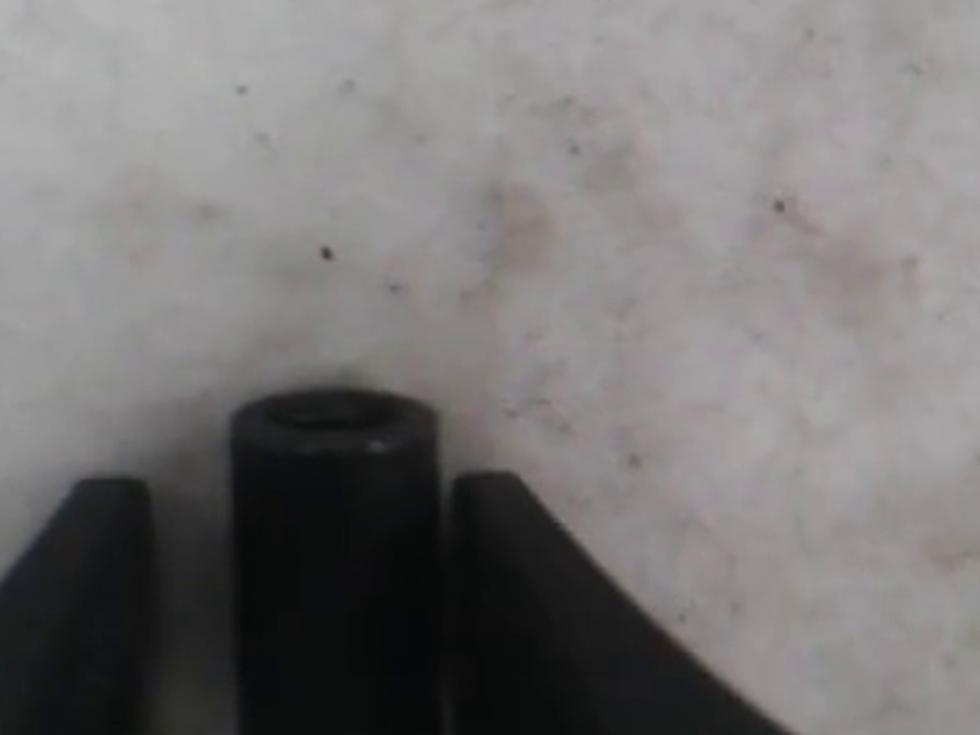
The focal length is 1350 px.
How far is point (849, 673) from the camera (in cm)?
12.9
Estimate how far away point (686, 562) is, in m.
0.13
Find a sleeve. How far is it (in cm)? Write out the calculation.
Location: (337, 615)
Opposite edges: (232, 620), (441, 617)
Size in the image = sqrt((441 - 232)^2 + (620 - 617)^2) = 209 px
True size: about 1.8 cm
Distance from the camera = focal length * true size / size in the image = 1350 * 1.8 / 209 = 11.6 cm
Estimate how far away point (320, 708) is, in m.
0.11
